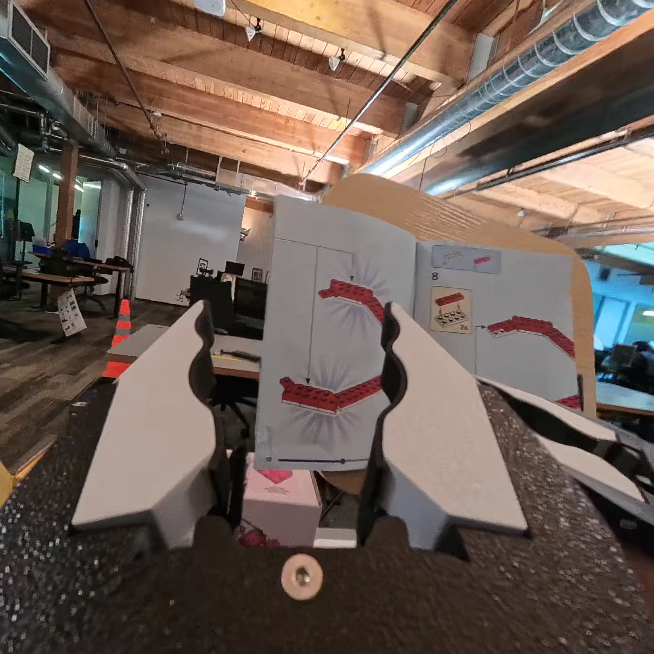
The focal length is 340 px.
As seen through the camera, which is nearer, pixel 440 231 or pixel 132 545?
pixel 132 545

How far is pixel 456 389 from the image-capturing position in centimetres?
9.2

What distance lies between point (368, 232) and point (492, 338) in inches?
4.78

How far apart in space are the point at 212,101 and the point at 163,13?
4.601 feet

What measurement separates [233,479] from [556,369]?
254 millimetres

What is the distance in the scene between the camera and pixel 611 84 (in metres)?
2.379

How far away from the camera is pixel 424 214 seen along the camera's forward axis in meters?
0.291

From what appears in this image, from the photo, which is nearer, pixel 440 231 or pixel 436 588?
pixel 436 588

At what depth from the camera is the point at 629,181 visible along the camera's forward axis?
5385mm

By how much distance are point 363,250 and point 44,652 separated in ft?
0.781

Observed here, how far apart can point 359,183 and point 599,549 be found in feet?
0.825

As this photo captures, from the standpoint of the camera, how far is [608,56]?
2428 millimetres

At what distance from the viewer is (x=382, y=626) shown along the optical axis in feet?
0.146

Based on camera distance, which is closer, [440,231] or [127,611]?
[127,611]

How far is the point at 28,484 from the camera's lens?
0.197ft

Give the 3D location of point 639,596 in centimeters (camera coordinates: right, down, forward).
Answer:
(4.6, 4.0, 5.5)

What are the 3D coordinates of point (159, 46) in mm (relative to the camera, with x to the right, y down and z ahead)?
(-1754, -2917, 3524)

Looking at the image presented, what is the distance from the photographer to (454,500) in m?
0.065

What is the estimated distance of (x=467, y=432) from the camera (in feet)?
0.261

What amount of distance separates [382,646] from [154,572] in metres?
0.032

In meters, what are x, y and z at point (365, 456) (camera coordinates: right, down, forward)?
(0.024, 0.088, 0.233)
